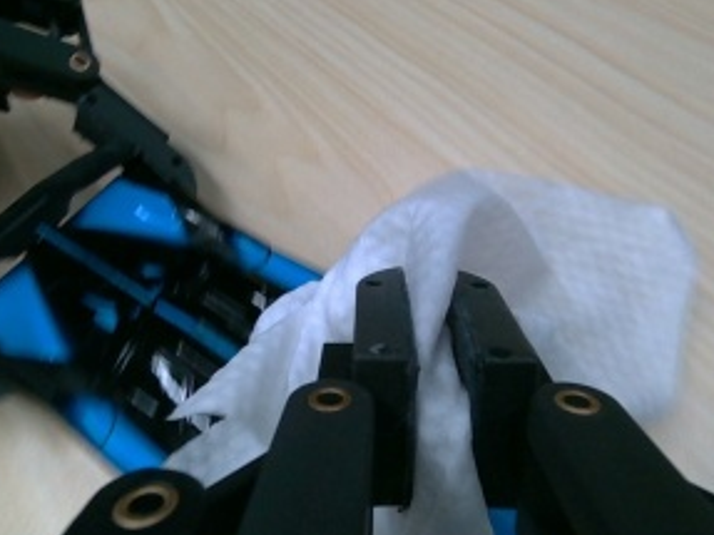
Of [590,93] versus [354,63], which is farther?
[354,63]

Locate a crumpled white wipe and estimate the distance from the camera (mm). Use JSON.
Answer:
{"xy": [575, 262], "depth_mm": 127}

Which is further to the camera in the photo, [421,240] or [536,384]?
[421,240]

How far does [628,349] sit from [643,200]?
6.6cm

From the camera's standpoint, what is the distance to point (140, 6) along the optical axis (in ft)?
0.850

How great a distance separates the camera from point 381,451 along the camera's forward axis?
0.236 ft

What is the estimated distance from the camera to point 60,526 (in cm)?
13.1

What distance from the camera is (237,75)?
22.0cm

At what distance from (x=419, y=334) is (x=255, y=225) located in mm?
101

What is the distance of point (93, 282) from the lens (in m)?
0.138

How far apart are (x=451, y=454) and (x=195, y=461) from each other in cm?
4.7

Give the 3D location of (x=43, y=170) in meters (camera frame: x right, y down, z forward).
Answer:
(-0.116, -0.036, 0.202)

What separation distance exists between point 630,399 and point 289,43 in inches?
7.45

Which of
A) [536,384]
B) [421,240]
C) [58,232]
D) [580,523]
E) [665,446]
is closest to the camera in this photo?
[580,523]

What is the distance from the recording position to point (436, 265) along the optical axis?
9.4cm

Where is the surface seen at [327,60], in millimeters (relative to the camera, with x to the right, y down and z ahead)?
(-12, -83, 218)

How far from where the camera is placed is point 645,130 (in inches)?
7.00

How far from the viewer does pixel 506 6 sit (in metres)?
0.225
